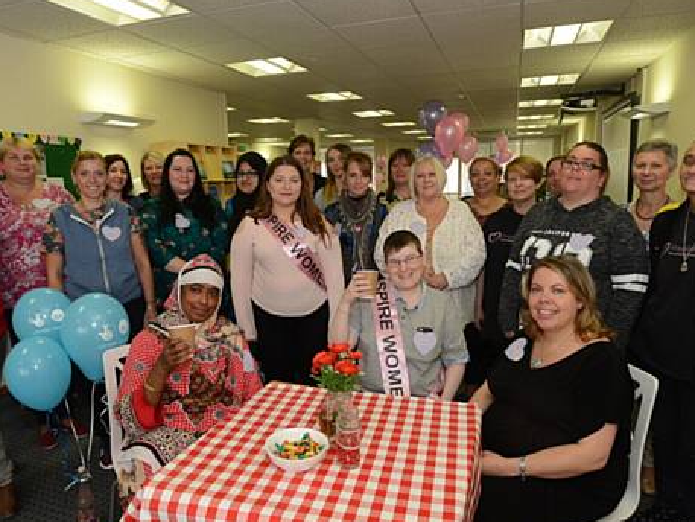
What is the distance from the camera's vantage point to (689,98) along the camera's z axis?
423 centimetres

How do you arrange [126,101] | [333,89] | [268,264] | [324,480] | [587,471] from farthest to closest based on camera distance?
1. [333,89]
2. [126,101]
3. [268,264]
4. [587,471]
5. [324,480]

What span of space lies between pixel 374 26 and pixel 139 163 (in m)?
2.67

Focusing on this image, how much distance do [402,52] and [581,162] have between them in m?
3.01

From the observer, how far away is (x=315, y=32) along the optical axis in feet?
12.7

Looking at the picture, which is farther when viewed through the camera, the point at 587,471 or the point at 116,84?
the point at 116,84

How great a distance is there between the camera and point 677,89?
454 cm

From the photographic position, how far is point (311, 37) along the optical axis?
13.1 ft

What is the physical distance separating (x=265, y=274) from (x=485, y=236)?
4.19ft

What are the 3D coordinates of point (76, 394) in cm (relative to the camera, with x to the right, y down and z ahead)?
(-183, 91, 333)

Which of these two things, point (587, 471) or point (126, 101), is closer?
point (587, 471)

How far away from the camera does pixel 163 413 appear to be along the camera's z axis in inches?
67.3

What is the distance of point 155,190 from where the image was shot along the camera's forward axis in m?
3.46

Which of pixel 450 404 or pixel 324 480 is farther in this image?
pixel 450 404

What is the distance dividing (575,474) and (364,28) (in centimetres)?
337

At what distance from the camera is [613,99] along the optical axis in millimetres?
7204

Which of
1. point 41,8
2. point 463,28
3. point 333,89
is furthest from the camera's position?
point 333,89

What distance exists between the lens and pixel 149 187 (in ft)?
11.6

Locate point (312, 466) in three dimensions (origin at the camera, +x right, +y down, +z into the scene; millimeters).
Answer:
(-86, 501, 1205)

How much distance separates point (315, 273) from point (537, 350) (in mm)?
1126

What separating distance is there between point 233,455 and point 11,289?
6.93 feet

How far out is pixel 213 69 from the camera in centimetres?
491

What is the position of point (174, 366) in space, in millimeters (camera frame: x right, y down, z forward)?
(-521, 316, 1490)
